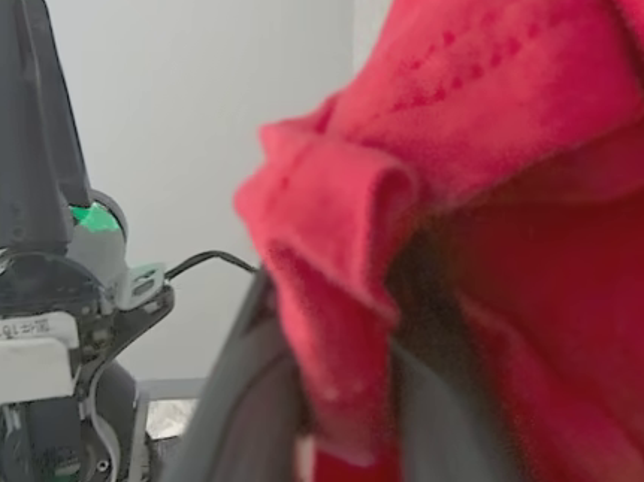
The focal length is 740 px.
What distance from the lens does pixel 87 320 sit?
0.787 feet

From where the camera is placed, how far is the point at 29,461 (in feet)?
0.91

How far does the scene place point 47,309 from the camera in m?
0.23

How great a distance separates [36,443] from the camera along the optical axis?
0.27 metres
